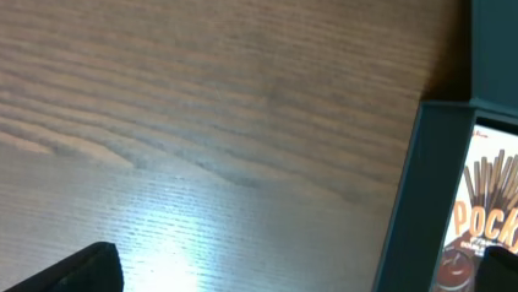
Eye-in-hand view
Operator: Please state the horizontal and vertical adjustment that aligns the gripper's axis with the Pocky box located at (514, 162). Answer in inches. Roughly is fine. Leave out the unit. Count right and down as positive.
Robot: (6, 3)
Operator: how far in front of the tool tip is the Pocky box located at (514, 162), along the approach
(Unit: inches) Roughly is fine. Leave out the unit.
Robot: 7
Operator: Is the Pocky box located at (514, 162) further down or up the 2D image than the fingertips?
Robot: up
